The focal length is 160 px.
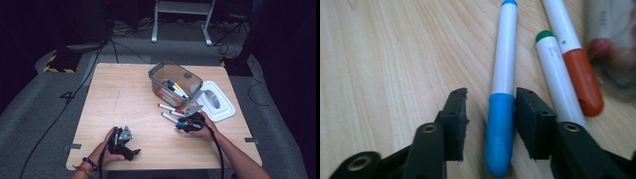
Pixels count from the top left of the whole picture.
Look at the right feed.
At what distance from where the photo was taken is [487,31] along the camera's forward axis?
0.139 metres

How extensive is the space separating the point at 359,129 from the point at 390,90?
3.2cm

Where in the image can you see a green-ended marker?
[559, 90]

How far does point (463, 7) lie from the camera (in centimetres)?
15.0

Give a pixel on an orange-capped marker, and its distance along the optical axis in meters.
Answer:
(577,63), 0.111 meters

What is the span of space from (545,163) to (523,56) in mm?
78

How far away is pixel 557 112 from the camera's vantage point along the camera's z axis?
104mm

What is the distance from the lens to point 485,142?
4.12 inches

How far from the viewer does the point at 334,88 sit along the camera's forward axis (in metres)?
0.116

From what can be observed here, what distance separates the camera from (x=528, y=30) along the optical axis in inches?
5.53

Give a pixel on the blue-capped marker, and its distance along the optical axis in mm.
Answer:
(502, 112), 85 mm

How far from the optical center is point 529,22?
0.144 meters

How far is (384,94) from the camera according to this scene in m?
0.116

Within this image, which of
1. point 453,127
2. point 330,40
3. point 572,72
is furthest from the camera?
point 330,40

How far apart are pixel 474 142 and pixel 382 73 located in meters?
0.086

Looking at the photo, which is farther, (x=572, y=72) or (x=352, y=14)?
(x=352, y=14)

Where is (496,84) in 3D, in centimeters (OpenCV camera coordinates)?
(1.2, -0.3, 10.8)

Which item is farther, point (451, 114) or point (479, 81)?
point (479, 81)

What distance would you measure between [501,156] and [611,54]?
0.106 metres

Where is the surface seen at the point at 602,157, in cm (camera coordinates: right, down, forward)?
(3.9, 2.1, 5.0)
